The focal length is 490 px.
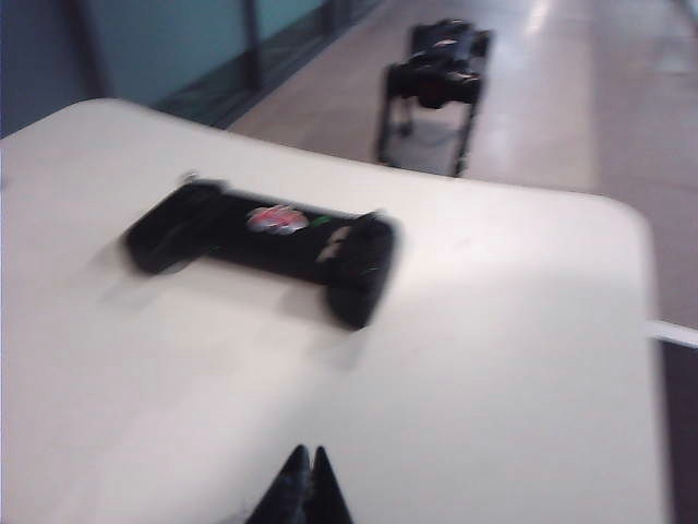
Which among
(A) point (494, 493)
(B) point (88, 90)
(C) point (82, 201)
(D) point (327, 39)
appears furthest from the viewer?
(D) point (327, 39)

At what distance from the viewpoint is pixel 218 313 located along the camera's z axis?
0.39m

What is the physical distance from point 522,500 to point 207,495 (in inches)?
7.03

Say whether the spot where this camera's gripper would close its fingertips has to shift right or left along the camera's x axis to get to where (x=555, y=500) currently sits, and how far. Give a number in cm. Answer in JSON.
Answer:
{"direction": "right", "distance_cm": 12.2}

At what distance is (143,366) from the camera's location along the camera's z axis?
0.35m

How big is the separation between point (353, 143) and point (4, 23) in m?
1.24

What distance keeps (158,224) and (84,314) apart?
90 millimetres

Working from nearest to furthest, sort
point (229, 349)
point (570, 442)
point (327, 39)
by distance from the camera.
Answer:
1. point (570, 442)
2. point (229, 349)
3. point (327, 39)

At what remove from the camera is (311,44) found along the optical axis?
111.10 inches

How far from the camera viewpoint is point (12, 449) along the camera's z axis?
0.30 metres

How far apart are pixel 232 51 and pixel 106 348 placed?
6.618 feet

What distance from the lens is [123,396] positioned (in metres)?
0.33

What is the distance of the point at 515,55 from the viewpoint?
2919 mm

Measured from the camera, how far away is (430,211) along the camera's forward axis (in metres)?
0.50

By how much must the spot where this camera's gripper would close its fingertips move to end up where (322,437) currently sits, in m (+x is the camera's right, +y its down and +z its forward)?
(-0.012, 0.073, 0.215)

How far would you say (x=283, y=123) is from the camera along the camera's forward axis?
2.21m

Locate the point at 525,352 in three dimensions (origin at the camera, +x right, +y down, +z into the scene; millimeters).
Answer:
(124, 67, 363)

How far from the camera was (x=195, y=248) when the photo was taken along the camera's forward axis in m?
0.41

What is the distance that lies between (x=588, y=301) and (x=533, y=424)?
5.20 inches

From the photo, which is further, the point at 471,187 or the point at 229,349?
the point at 471,187

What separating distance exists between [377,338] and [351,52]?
2.87m

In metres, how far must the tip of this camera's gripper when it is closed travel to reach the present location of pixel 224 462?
0.23

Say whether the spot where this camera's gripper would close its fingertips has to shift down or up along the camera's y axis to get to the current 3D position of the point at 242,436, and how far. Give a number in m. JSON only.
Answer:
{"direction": "down", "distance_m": 0.072}

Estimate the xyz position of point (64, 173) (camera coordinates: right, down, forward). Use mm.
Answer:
(-316, -95, 543)

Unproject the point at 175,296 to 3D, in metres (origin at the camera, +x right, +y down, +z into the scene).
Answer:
(-0.147, 0.029, 0.405)

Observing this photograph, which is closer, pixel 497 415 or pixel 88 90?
pixel 497 415

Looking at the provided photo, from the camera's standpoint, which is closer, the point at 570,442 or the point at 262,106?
the point at 570,442
